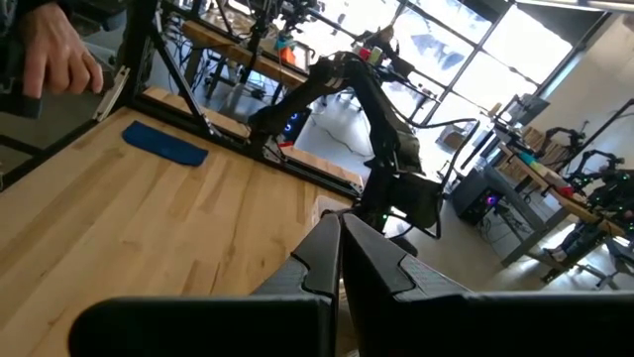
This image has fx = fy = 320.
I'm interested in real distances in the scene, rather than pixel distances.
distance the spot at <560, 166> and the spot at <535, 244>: I get 3.6 feet.
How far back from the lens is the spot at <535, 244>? Somewhere near 10.2 feet.
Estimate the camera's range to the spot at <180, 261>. Roughly 1.9 feet.
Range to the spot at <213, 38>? The camera is 5.7 feet from the spot at <213, 38>.
